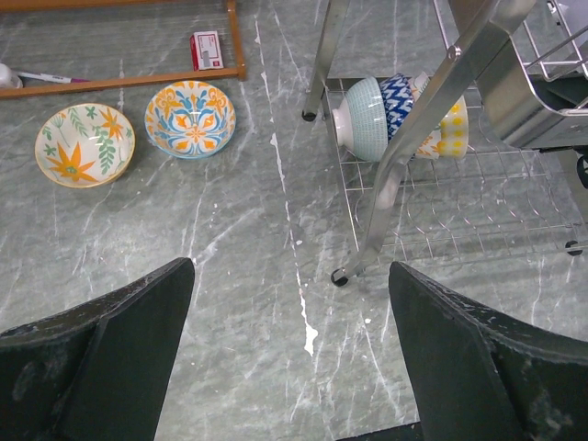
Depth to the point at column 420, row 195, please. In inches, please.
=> 21.9
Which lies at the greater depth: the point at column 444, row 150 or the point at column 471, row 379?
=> point at column 444, row 150
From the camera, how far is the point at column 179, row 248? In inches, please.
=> 19.2
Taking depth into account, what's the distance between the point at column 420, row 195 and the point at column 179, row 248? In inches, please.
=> 14.4
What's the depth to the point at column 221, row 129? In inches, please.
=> 20.7
